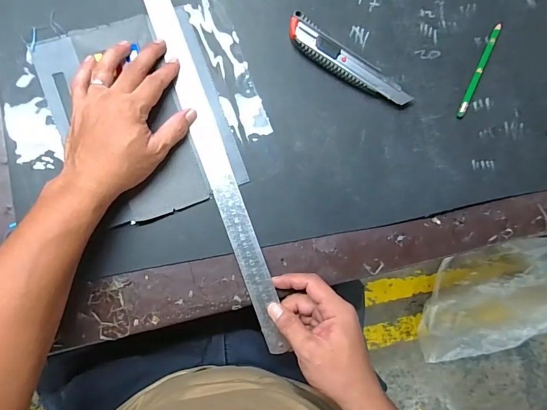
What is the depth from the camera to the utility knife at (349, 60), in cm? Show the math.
Edge pixels: (289, 22), (402, 106)
Actual size across the view: about 16.5 cm
Size in the image = sqrt((402 - 289)^2 + (106 - 22)^2) = 141 px
Focal length: about 360 px
Depth = focal length * actual size / size in the image = 360 * 16.5 / 141 = 42.1 cm
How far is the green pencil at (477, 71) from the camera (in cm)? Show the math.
Edge pixels: (499, 23), (458, 118)
Actual size across the view: about 12.8 cm
Size in the image = sqrt((499 - 458)^2 + (118 - 23)^2) = 103 px
Depth = focal length * actual size / size in the image = 360 * 12.8 / 103 = 44.7 cm
